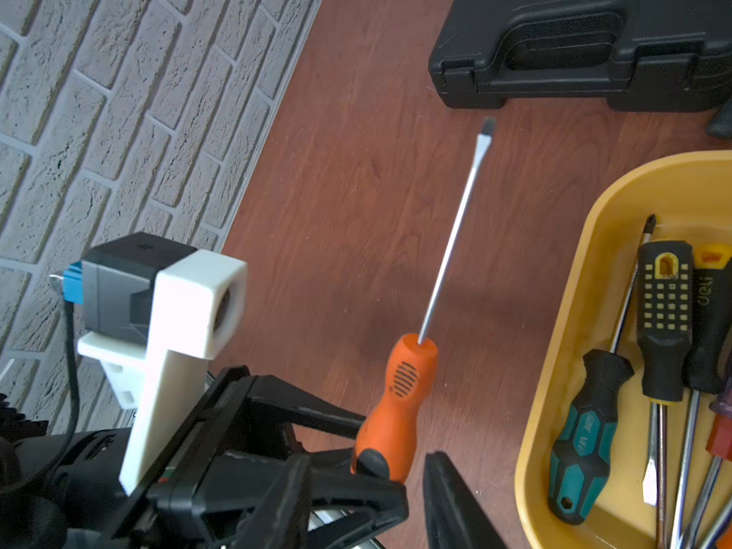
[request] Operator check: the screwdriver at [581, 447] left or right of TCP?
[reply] right
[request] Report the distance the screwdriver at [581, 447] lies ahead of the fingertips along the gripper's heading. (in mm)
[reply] 84
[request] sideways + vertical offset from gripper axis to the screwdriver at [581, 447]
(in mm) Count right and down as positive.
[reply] 135, 92
